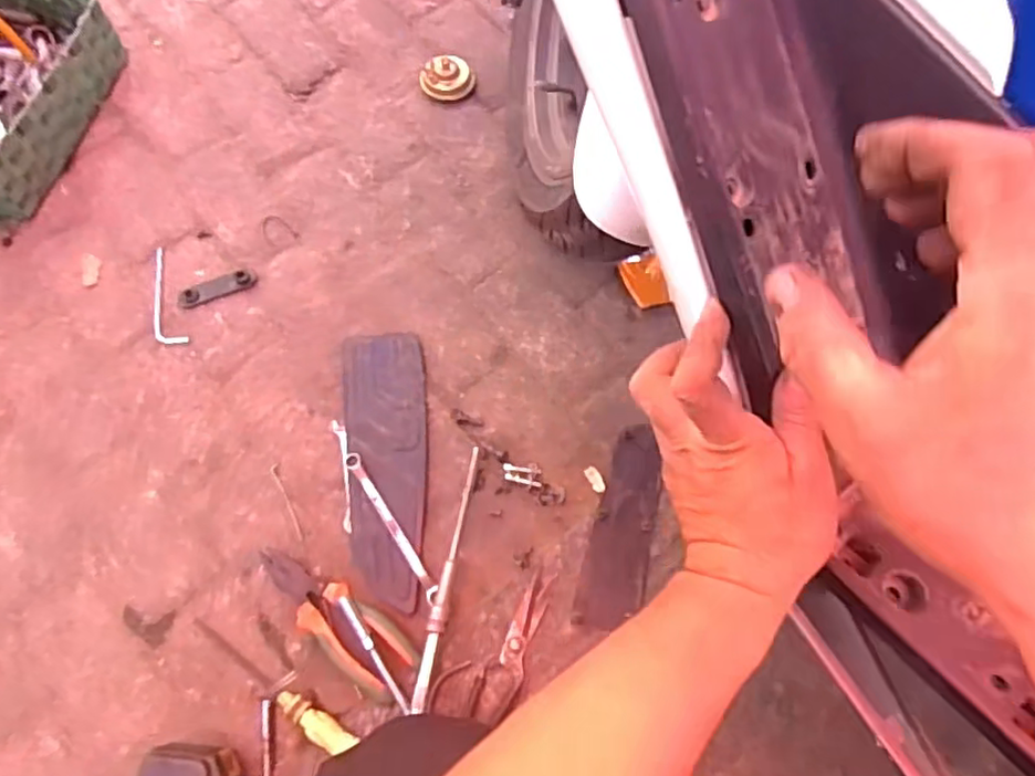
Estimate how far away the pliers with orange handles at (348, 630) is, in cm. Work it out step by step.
Edges: (259, 554), (410, 706)
Real span ≈ 22.1 cm
Apparent span = sqrt((410 - 259)^2 + (706 - 554)^2) = 214 px
Focal length ≈ 700 px
Distance = focal length * real span / apparent span = 700 * 22.1 / 214 = 72.3 cm
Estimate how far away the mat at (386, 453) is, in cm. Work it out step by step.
Edges: (384, 333), (384, 604)
Real span ≈ 30.9 cm
Apparent span = 604 - 333 = 271 px
Distance = focal length * real span / apparent span = 700 * 30.9 / 271 = 79.8 cm
